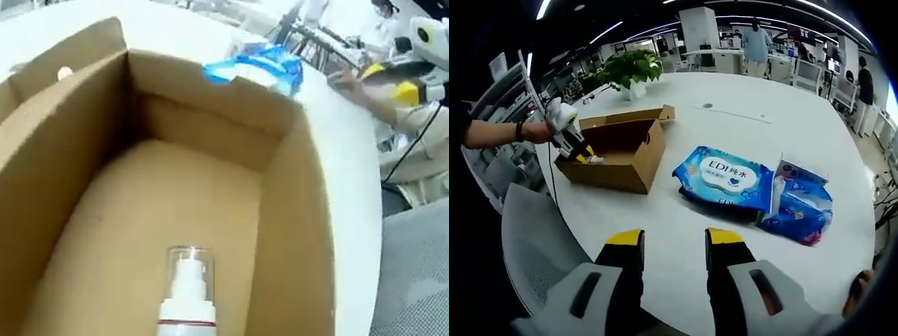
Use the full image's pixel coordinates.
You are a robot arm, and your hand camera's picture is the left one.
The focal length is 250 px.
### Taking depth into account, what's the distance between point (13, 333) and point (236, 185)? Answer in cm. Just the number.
21.5

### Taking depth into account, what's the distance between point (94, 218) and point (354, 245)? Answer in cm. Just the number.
26.8

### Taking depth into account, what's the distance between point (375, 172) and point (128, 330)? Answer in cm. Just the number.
44.9

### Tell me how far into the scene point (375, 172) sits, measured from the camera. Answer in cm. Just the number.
39.6

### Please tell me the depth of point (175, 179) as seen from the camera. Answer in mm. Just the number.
211

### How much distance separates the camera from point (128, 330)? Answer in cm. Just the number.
11.8

